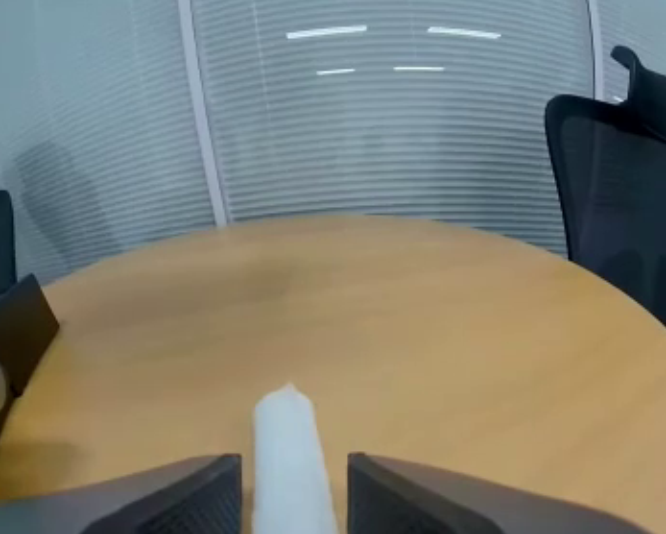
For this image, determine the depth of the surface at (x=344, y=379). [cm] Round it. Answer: Roughly 19 cm
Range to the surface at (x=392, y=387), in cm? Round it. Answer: Roughly 19 cm
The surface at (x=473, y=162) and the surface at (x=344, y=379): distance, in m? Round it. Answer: Roughly 0.76 m
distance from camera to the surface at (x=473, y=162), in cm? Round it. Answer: Roughly 75 cm
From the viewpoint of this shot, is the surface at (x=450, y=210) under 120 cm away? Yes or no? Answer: Yes
